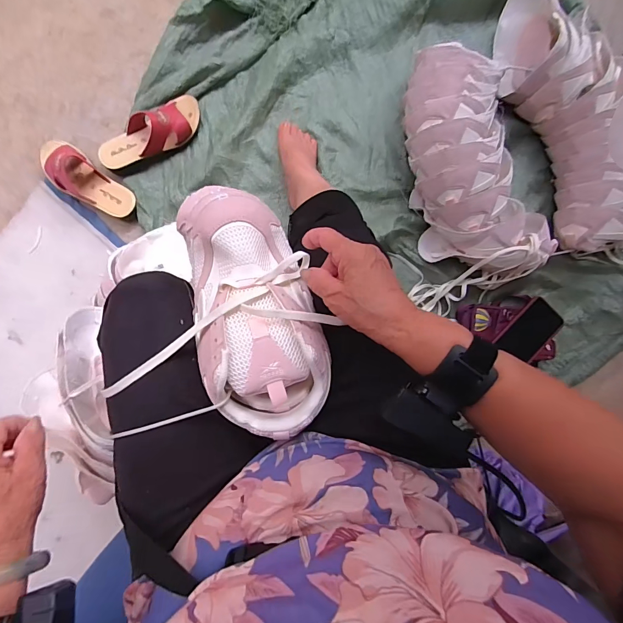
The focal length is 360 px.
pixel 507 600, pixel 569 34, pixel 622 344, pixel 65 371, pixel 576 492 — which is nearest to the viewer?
pixel 507 600

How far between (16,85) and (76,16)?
0.198 meters

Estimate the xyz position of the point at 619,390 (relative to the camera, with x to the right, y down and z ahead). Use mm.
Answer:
(674, 172, 826)

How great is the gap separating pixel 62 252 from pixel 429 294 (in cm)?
76.0

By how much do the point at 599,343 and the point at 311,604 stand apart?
865mm

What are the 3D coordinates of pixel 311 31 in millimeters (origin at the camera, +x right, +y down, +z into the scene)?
(-1, -594, 770)

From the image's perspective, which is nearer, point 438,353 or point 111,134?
point 438,353

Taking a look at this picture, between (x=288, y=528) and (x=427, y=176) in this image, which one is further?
(x=427, y=176)

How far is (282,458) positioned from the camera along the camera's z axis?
0.357 meters

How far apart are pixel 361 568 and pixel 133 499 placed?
23.9 centimetres

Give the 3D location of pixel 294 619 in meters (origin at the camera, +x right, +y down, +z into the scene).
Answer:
(-0.009, 0.161, 0.191)

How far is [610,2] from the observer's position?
0.837 metres

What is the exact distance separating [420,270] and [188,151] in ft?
1.813

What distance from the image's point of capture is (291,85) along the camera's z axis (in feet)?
2.567

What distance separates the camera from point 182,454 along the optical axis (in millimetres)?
355

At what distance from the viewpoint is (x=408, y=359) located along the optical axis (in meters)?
0.289

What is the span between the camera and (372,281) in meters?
0.297

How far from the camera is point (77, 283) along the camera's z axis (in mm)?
724

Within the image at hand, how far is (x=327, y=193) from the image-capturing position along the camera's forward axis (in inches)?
21.66

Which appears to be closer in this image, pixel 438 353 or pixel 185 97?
pixel 438 353

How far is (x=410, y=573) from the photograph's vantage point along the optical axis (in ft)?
0.673

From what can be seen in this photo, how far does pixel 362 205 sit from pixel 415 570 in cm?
68.9

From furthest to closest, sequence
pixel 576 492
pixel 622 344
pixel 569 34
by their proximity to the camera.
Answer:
1. pixel 622 344
2. pixel 569 34
3. pixel 576 492
